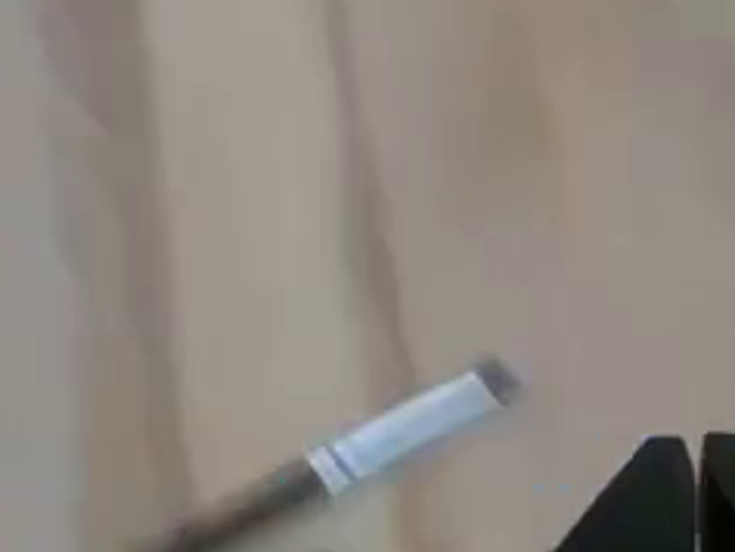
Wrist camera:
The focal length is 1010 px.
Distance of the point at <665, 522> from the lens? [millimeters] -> The point at <665, 522> has a depth from the camera of 76 mm.
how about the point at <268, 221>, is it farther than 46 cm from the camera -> nope
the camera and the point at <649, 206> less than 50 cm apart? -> yep
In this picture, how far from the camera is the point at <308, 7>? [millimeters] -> The camera sees the point at <308, 7> at a depth of 241 mm.
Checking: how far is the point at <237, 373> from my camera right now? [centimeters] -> The camera is separated from the point at <237, 373> by 21 cm.
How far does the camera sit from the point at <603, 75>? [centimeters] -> Looking through the camera, the point at <603, 75> is about 24 cm away.
